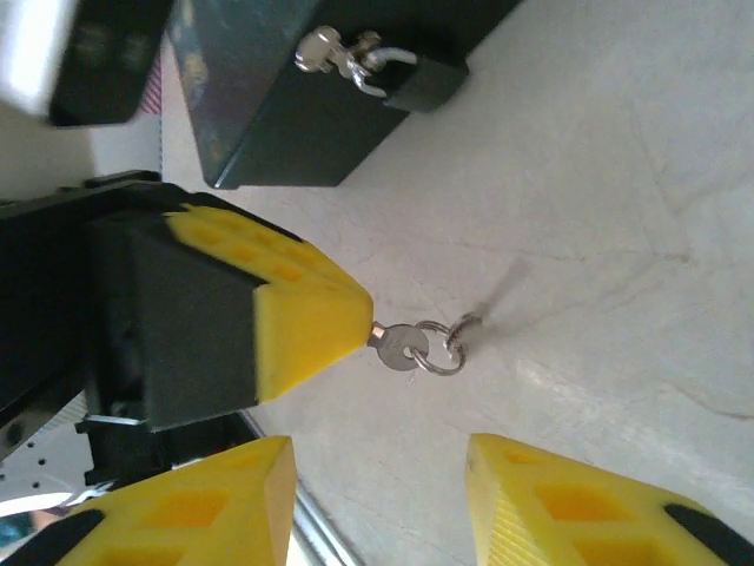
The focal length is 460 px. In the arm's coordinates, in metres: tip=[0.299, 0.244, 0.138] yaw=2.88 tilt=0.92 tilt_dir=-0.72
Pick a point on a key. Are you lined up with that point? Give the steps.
Key: at (391, 341)
Spot straight below the gripper: (633, 352)
Offset right in the image ≈ -0.040 m
Offset up in the image ≈ 0.012 m
Image right, in the arm's axes = (cos(yaw), sin(yaw)) = (cos(2.88), sin(2.88)) = (-0.966, 0.259)
Image up, in the arm's axes = (-sin(yaw), cos(yaw)) = (-0.259, -0.966)
Move = offset right · image right + offset up · image up = -0.040 · (-0.966, 0.259) + 0.012 · (-0.259, -0.966) = (0.036, -0.022) m
Goal = tip + move = (0.299, 0.244) + (0.036, -0.022) = (0.335, 0.222) m
Distance to move = √(0.036² + (-0.022)²) = 0.042 m
Lined up (within 0.02 m)? 0.042 ≥ 0.02, so no
